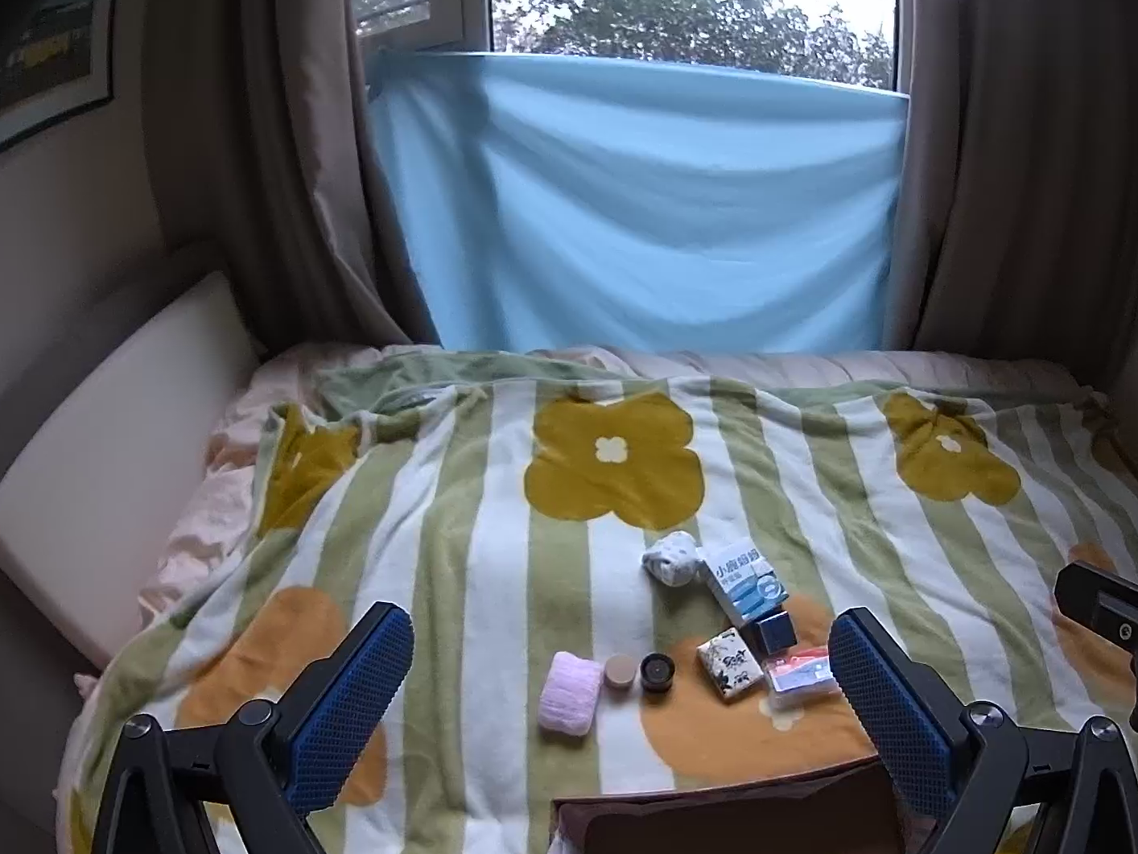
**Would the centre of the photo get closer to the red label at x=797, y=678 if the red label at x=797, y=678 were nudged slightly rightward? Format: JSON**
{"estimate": "no"}

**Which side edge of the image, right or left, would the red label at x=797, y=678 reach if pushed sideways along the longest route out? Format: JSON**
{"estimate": "left"}

